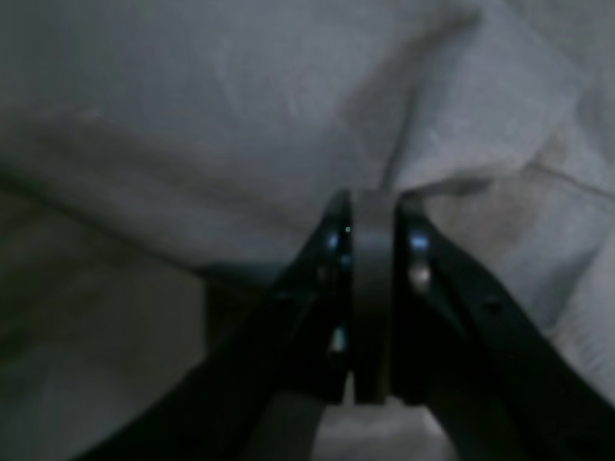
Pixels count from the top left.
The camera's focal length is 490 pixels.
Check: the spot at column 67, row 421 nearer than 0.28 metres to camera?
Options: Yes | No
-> Yes
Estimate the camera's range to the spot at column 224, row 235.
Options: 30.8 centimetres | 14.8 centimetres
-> 14.8 centimetres
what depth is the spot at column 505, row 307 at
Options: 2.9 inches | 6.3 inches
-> 2.9 inches
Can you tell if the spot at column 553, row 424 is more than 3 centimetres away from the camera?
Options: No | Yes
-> Yes
